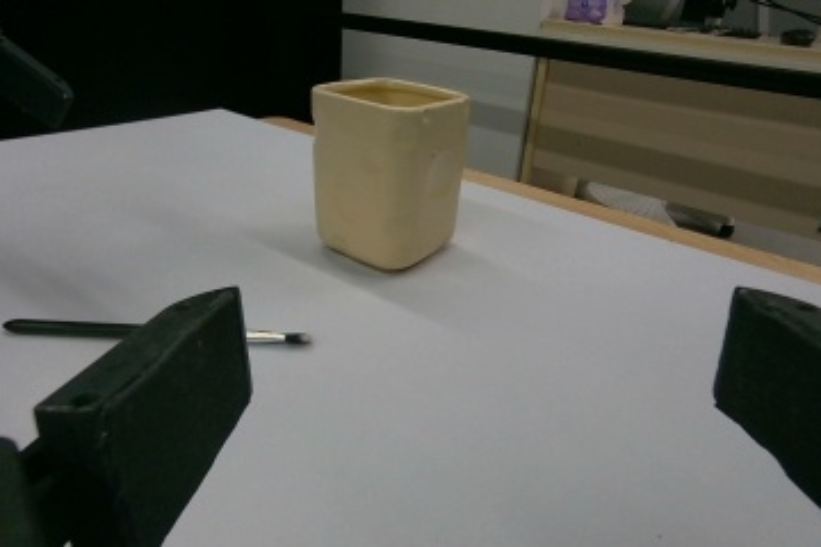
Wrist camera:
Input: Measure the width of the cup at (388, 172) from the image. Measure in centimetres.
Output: about 9.8 cm
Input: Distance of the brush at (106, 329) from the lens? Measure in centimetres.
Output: about 25.5 cm
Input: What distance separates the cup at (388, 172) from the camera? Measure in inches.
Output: about 11.5 in
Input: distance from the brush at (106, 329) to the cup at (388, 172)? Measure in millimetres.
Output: about 172 mm
